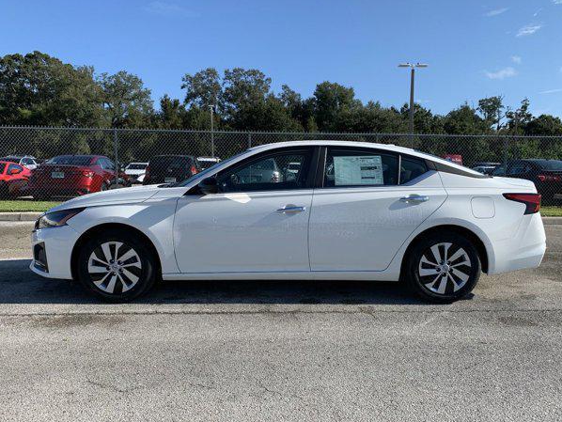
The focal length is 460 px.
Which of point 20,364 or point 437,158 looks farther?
point 437,158

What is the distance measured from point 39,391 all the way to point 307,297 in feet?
8.78

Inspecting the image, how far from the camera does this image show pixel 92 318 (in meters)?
4.27

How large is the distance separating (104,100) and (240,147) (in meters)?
58.3

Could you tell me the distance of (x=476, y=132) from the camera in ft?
212

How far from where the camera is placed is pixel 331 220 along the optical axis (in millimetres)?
4459

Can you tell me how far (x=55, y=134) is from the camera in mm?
24276

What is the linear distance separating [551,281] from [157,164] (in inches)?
426

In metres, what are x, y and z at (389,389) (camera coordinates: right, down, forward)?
(0.71, 1.16, 3.00)

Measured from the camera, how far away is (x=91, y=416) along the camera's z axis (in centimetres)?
267

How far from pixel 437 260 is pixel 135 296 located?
3.02 meters

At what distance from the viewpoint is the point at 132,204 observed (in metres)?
4.55

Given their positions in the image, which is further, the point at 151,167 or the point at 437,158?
the point at 151,167

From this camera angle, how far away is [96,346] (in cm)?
365

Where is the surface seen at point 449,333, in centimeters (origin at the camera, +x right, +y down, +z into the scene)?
(145, 105, 395)

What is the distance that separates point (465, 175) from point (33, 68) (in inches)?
2941

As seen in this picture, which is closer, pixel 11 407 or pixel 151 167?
pixel 11 407

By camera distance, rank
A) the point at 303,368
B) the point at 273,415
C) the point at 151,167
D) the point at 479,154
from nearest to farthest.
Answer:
the point at 273,415 < the point at 303,368 < the point at 151,167 < the point at 479,154

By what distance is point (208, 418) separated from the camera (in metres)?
2.66

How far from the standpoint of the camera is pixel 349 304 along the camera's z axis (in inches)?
184

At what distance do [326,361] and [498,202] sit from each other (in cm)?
247

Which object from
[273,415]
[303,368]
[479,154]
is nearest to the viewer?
[273,415]

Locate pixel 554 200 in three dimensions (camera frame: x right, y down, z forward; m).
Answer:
(8.00, -0.30, 13.52)
